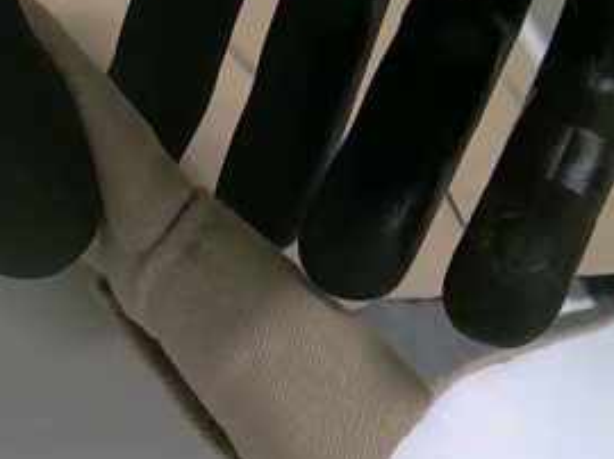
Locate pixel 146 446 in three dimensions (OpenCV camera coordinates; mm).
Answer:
(-33, 45, 181)

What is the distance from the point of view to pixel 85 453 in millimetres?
168

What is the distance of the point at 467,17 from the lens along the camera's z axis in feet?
0.42

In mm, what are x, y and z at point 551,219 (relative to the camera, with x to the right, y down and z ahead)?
(30, -1, 115)

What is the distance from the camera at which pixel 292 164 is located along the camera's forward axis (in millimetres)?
143

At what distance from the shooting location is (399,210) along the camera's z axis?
125mm

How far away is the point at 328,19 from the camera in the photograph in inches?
5.52

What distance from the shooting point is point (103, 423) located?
176mm

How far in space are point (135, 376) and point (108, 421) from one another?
14mm

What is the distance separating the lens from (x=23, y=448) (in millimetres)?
159

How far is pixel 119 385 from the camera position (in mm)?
184

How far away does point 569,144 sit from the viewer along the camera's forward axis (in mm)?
116

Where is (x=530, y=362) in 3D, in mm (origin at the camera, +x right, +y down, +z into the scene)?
(84, 51, 345)
